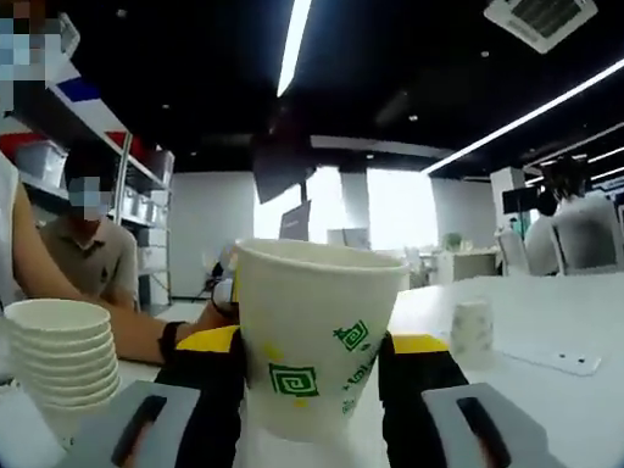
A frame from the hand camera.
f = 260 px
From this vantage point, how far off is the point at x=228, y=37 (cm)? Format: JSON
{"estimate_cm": 183.4}
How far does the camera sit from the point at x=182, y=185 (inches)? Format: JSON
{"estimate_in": 188.2}
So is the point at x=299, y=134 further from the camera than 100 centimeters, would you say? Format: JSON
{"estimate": false}
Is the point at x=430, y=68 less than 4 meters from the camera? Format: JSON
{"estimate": true}
